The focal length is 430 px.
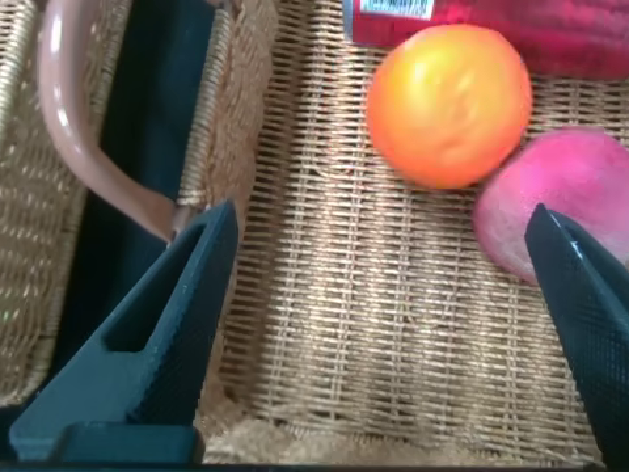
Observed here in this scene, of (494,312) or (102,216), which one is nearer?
(494,312)

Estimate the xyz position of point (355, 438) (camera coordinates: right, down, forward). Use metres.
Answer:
(0.021, 0.100, 0.207)

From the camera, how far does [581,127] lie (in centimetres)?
22.6

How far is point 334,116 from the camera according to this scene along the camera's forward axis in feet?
0.821

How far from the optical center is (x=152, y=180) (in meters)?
0.261

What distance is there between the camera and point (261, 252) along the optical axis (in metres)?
0.239

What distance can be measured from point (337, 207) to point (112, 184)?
0.120m

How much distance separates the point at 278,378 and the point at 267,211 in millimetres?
90

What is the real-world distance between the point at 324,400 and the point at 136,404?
161mm

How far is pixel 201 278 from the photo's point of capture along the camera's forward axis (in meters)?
0.102

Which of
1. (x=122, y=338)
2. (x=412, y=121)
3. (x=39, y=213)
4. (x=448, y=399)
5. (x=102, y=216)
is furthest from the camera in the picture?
(x=102, y=216)

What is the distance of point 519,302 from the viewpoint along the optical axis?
0.216 meters

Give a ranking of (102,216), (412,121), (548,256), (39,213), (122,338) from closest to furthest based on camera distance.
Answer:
(122,338) < (548,256) < (412,121) < (39,213) < (102,216)

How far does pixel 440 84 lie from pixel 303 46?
0.384 feet

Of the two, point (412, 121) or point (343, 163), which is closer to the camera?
point (412, 121)

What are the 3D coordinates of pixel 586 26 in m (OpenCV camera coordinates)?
(0.127, -0.098, 0.188)

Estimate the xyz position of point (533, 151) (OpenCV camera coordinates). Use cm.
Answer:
(9.5, -3.6, 17.6)

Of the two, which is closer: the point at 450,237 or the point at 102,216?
the point at 450,237

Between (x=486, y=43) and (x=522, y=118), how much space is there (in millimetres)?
35

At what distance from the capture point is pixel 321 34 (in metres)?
0.260

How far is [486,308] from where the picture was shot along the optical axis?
21.7cm

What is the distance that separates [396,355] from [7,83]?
0.226 metres

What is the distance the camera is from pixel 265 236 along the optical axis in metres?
0.240
